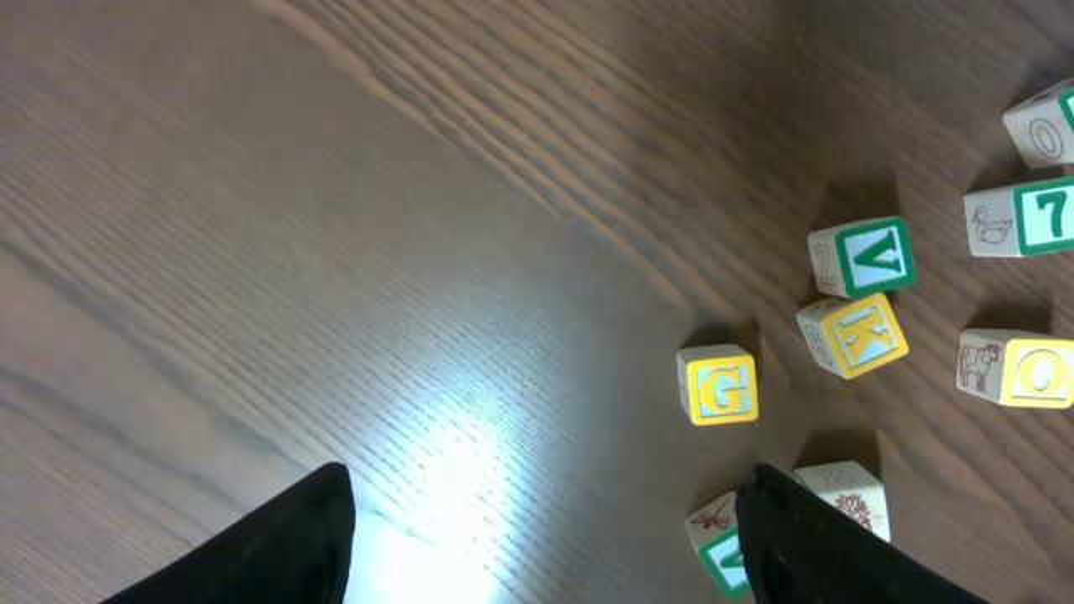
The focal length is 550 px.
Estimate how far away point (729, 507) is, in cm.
26.8
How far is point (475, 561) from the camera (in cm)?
29.6
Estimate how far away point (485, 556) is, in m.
0.295
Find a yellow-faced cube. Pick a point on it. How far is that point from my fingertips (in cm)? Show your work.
Where the fingertips would meet: pixel (535, 496), depth: about 9.5 cm
Yellow-faced cube: pixel (717, 371), depth: about 24.5 cm
Forward = object depth - fingertip depth = 24.5 - 9.5 = 15.0 cm
Right of the fingertips: about 8.0 cm
Down from the fingertips: about -0.3 cm
Straight-line distance = sqrt(forward^2 + right^2 + down^2) = sqrt(15.0^2 + 8.0^2 + (-0.3)^2) = 17.0 cm
